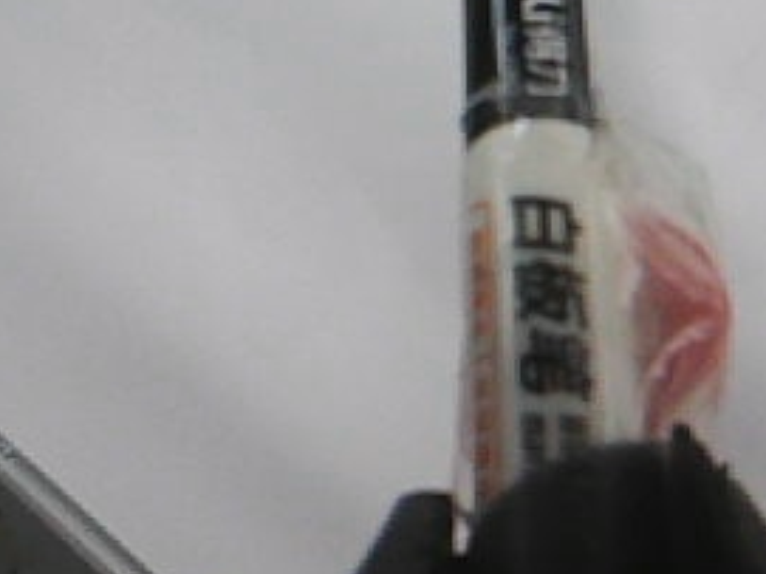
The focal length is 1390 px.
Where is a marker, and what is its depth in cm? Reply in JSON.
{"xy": [538, 318], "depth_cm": 13.2}
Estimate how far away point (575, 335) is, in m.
0.132
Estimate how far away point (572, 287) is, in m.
0.134
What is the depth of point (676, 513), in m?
0.108
